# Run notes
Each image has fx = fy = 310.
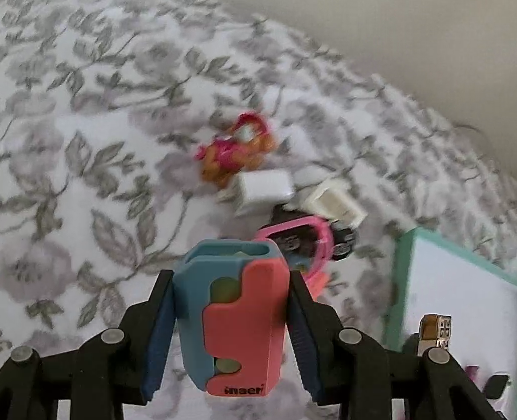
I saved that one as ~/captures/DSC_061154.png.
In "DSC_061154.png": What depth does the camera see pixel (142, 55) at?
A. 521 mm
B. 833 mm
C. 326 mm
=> C
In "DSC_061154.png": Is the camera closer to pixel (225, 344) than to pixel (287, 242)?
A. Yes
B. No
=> A
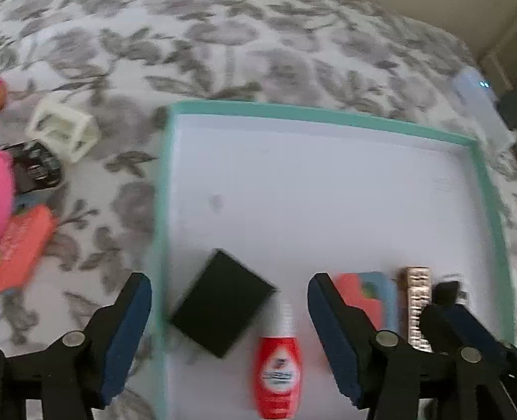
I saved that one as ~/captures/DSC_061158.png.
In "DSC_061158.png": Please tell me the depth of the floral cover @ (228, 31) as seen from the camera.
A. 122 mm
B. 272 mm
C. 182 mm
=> B
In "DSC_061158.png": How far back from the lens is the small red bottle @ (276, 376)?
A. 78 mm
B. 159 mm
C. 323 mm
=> B
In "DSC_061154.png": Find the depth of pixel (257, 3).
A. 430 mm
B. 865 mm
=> A
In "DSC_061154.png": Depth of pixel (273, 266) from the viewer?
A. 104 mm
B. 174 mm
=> A
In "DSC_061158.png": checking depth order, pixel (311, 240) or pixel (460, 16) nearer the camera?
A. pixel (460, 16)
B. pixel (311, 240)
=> B
